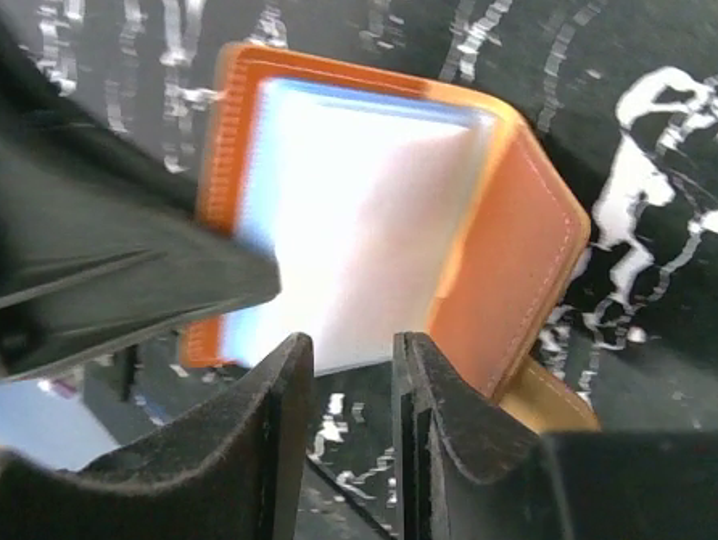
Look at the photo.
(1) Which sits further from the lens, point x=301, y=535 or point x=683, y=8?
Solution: point x=301, y=535
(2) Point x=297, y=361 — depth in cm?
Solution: around 12.1 cm
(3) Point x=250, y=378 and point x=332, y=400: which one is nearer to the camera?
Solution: point x=250, y=378
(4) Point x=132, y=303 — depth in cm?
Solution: around 18.5 cm
